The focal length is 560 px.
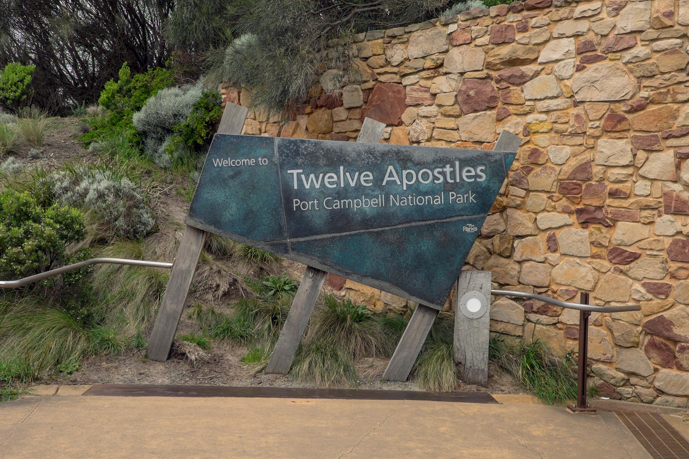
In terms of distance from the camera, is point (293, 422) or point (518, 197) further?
point (518, 197)

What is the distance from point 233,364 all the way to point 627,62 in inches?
159

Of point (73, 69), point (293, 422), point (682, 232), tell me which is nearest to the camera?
point (293, 422)

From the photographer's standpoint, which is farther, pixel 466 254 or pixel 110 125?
pixel 110 125

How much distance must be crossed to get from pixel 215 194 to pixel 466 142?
241cm

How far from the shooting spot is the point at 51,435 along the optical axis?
3162 mm

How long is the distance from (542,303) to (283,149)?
259 cm

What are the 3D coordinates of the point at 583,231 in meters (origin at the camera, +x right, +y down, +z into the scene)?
(1.98, 0.02, 4.61)

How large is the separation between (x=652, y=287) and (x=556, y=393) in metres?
1.10

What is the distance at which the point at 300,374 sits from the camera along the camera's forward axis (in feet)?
14.6

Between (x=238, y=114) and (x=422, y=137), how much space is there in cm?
198

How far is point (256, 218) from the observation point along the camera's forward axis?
172 inches

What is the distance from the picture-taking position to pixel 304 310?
14.7 ft

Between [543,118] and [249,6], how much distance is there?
4860 millimetres

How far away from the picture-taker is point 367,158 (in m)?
4.42

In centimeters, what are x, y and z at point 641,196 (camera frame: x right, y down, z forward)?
(231, -26, 434)

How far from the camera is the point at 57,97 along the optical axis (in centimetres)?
1159

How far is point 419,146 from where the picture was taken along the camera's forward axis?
180 inches

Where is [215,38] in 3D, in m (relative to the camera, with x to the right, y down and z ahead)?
(-2.07, -3.08, 8.96)

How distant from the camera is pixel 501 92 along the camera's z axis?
503cm

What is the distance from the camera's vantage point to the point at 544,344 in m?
4.75

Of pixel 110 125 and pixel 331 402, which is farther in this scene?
pixel 110 125

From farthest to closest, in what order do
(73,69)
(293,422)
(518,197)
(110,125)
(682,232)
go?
(73,69)
(110,125)
(518,197)
(682,232)
(293,422)
